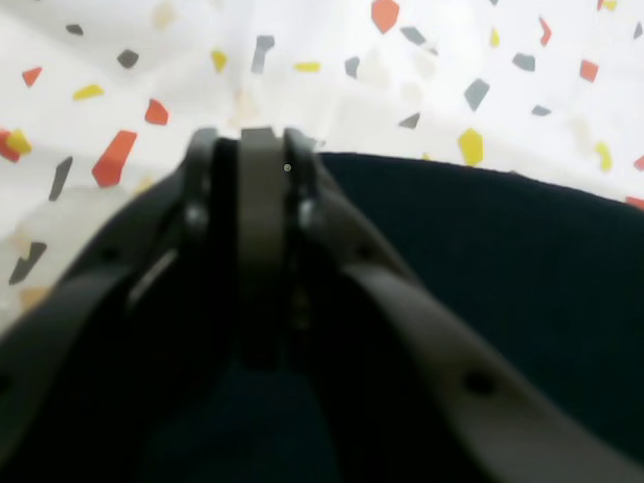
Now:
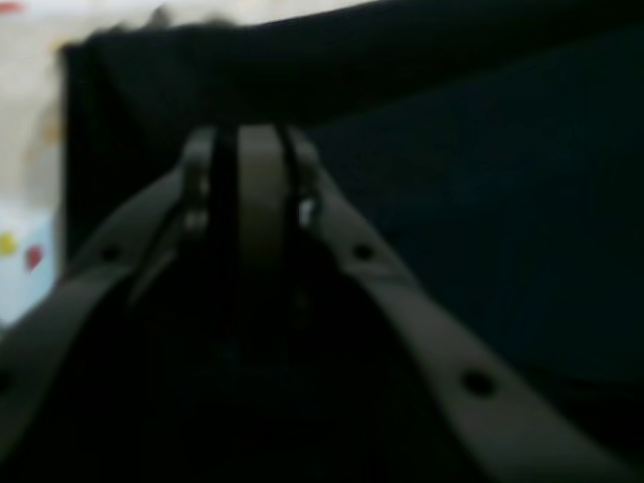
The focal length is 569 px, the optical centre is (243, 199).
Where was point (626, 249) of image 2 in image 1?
out of view
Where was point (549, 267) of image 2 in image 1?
out of view
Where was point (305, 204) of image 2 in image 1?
on the gripper
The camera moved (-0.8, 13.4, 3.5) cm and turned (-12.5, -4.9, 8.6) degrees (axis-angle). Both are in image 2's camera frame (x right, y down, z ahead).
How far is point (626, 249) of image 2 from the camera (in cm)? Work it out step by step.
Match in image 1: out of view, so can't triangulate
Estimated depth: about 18.5 cm
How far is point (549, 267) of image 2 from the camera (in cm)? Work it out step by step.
Match in image 1: out of view, so can't triangulate
Estimated depth: about 18.1 cm
